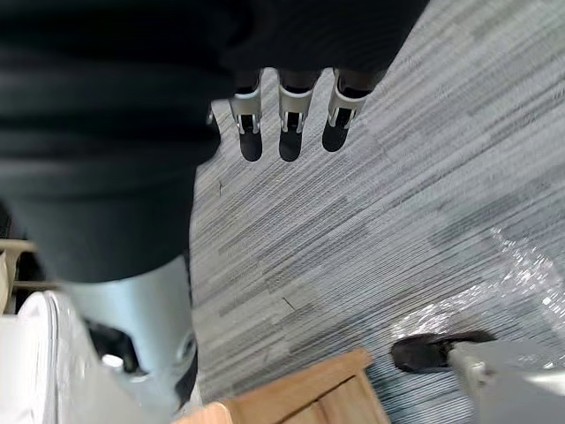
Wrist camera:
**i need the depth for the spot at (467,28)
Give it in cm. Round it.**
Close to 61 centimetres.

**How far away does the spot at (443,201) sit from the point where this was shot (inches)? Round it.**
That's 23 inches.

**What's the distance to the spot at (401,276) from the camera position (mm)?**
Somewhere near 605 millimetres.

